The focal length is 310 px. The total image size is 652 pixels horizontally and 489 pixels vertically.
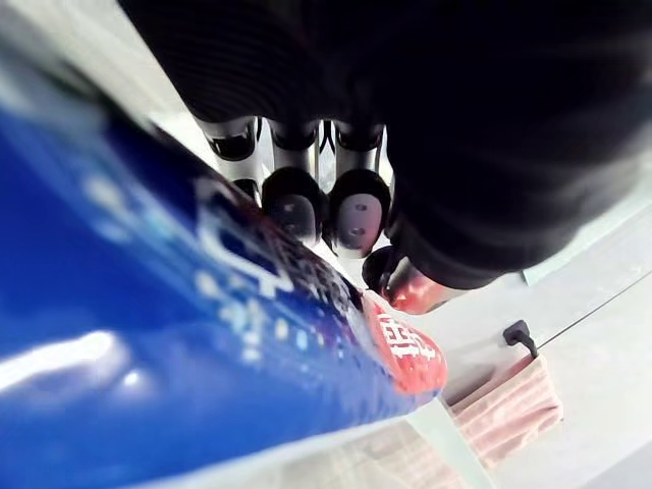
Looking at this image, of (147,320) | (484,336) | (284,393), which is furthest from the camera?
(484,336)

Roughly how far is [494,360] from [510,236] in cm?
83.5

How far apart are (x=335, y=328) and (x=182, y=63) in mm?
69

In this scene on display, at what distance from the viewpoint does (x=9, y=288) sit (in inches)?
1.31

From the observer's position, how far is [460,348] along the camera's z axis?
732 mm

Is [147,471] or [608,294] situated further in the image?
[608,294]

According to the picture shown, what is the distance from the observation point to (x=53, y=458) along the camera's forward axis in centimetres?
3.5

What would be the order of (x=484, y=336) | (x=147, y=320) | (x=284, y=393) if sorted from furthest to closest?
(x=484, y=336), (x=284, y=393), (x=147, y=320)

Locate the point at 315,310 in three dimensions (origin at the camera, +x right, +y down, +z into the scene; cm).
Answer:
(-0.5, 1.3, 7.4)

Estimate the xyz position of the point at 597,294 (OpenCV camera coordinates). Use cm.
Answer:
(64.0, 9.7, 75.8)

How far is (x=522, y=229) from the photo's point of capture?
62mm

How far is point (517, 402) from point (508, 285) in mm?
324

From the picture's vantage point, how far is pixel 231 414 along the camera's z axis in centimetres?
5.1

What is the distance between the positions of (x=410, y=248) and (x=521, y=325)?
0.793m

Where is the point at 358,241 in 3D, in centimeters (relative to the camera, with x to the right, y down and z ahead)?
(0.8, -0.5, 10.9)

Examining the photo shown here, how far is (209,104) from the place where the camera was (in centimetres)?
7.9

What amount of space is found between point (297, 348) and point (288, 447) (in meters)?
0.022

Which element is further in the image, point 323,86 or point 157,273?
point 323,86

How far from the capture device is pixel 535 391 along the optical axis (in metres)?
0.784

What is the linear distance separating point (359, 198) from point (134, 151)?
63mm

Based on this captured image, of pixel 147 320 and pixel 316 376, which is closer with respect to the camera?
pixel 147 320

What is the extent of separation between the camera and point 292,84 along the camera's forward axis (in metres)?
0.067

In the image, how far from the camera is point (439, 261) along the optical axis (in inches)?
3.08
